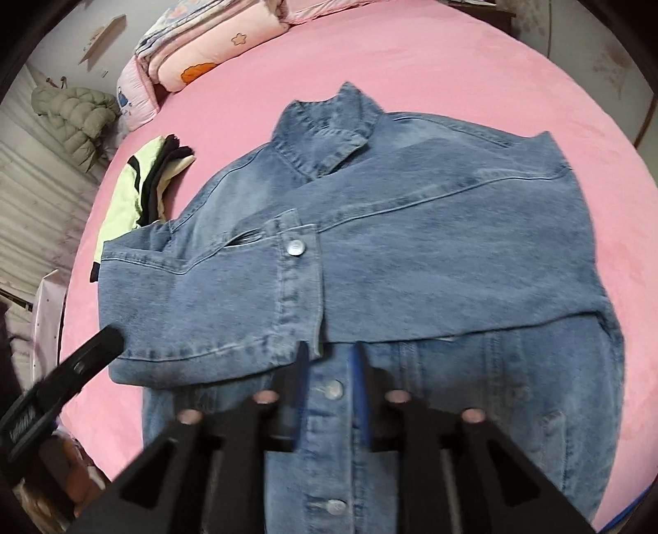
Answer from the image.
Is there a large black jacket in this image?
nope
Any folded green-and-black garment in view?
yep
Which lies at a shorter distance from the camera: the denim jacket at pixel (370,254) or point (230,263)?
Looks like the denim jacket at pixel (370,254).
